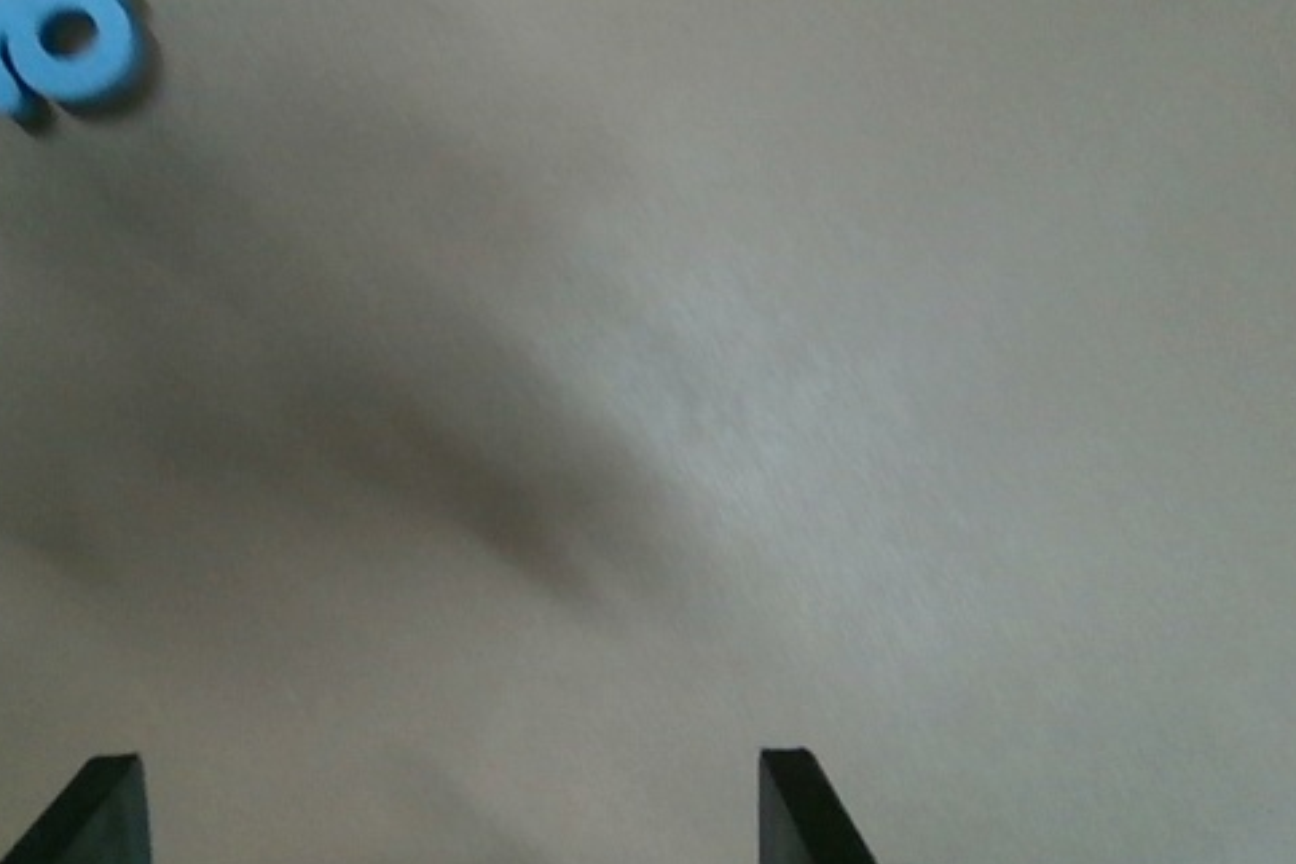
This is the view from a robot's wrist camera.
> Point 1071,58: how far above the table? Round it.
0 cm
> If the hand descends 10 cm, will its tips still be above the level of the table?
nope
